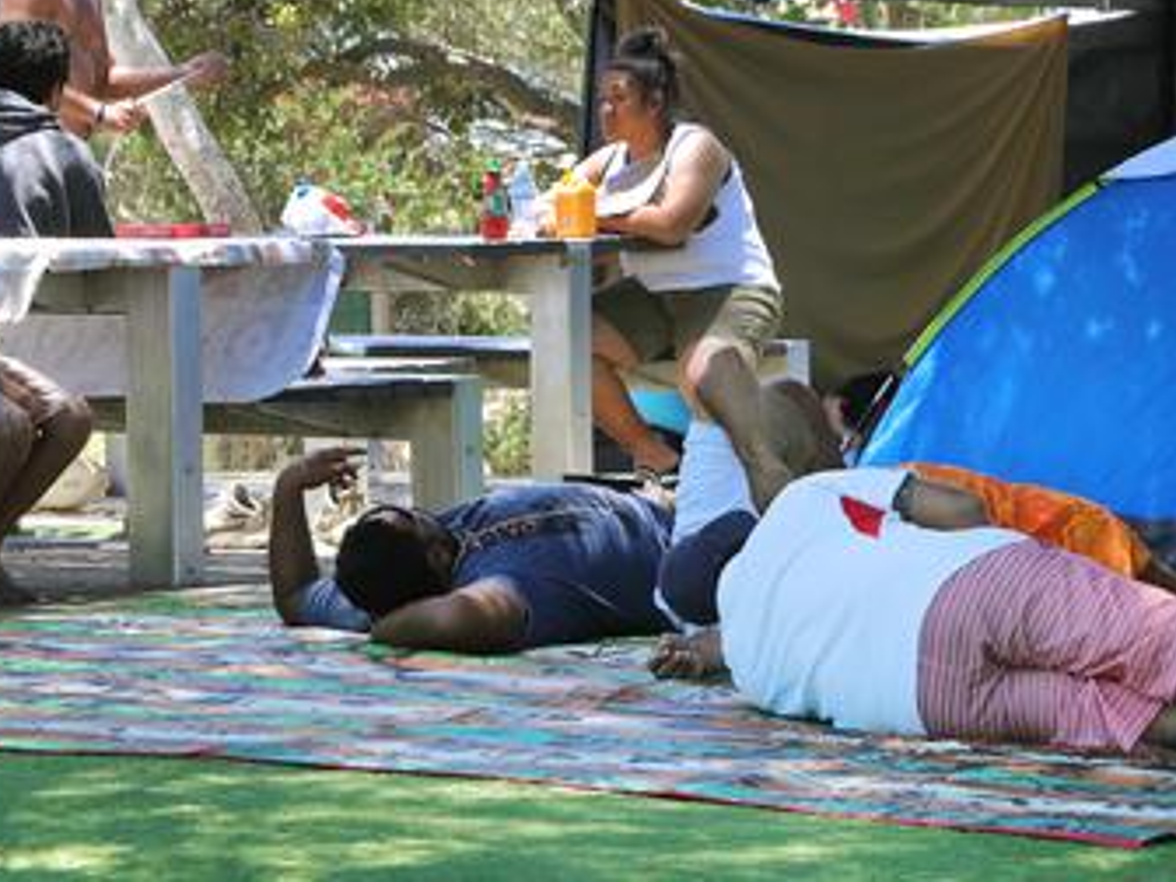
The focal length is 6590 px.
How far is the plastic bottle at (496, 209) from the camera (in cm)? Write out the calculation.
Edge pixels: (494, 169), (494, 241)
Physical span ≈ 18.7 cm
Apparent span = 241 - 169 = 72 px
Depth = focal length · physical span / apparent span = 6590 · 18.7 / 72 = 1711.6 cm
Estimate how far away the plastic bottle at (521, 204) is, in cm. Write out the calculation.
Edge pixels: (520, 159), (527, 239)
Physical span ≈ 22.2 cm
Apparent span = √((527 - 520)² + (239 - 159)²) = 80 px
Depth = focal length · physical span / apparent span = 6590 · 22.2 / 80 = 1828.7 cm
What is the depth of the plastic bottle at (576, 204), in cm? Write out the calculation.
Edge pixels: (577, 168), (577, 240)
Physical span ≈ 18.9 cm
Apparent span = 240 - 168 = 72 px
Depth = focal length · physical span / apparent span = 6590 · 18.9 / 72 = 1729.9 cm
